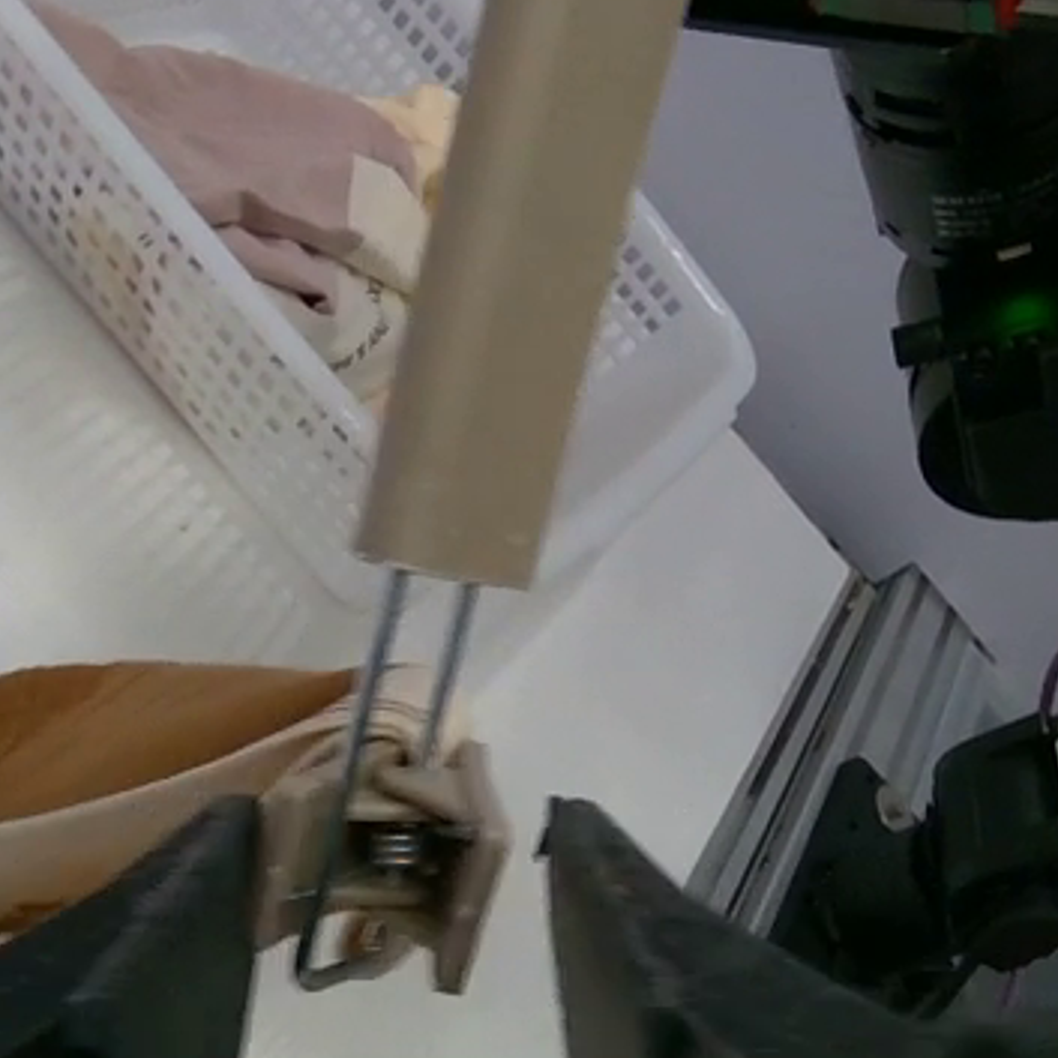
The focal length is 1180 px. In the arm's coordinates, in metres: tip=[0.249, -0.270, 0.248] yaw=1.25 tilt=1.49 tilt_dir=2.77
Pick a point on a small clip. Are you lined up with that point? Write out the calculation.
Small clip: at (439, 822)
Going straight down, the gripper lands at: (405, 816)
Error right in the image ~ 0.004 m
Error up in the image ~ -0.001 m
Image right, in the arm's axes = (cos(yaw), sin(yaw)) = (cos(1.25), sin(1.25)) = (0.315, 0.949)
Image up, in the arm's axes = (-sin(yaw), cos(yaw)) = (-0.949, 0.315)
Move = error right * image right + error up * image up = 0.004 * (0.315, 0.949) + (-0.001) * (-0.949, 0.315) = (0.002, 0.003) m
Target = tip + move = (0.249, -0.270) + (0.002, 0.003) = (0.251, -0.267) m
Distance to move = sqrt(0.002**2 + 0.003**2) = 0.004 m
Lined up (within 0.02 m)? 0.004 < 0.02, so yes
